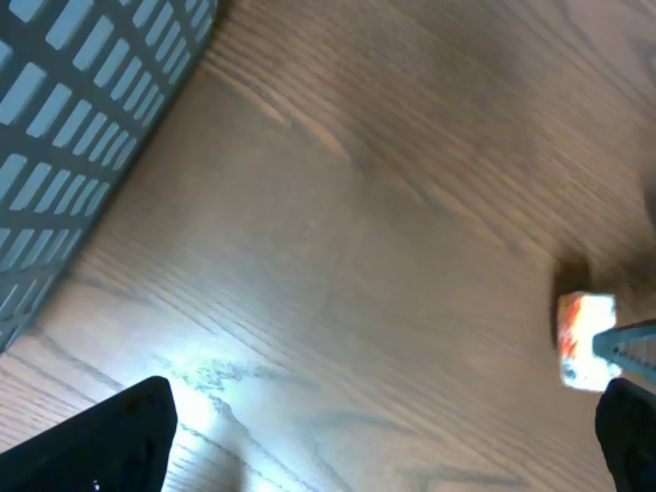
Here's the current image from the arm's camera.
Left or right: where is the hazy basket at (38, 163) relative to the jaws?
left
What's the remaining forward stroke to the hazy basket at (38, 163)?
approximately 14.2 centimeters
